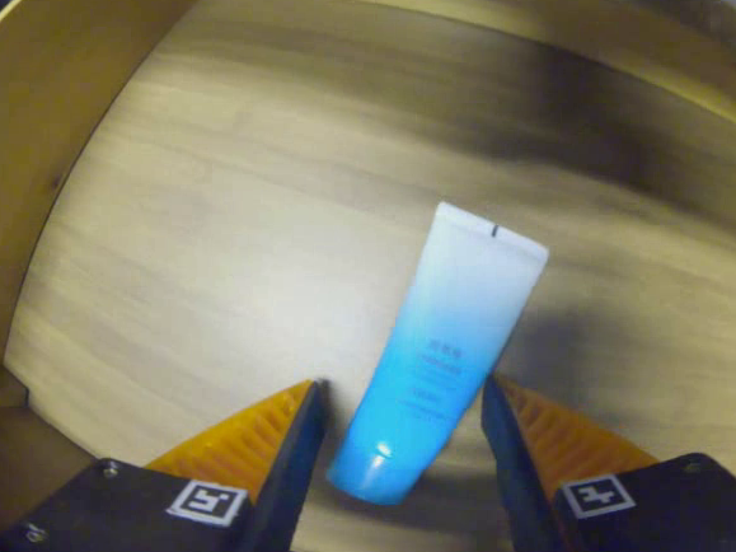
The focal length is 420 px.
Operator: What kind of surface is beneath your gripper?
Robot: It is a light surface with a wood-grain look.
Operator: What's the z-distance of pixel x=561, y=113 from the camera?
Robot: About 0.167 m.
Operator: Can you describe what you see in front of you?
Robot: A squeeze tube that fades from white to bright blue lies between the two fingers of my gripper. The fingers have ridged orange pads and dark bodies, each with a black-and-white square marker. Around the tube is a pale wood-grain surface with a curved raised edge.
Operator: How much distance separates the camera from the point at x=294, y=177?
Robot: About 0.176 m.
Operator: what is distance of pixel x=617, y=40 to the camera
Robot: About 0.149 m.
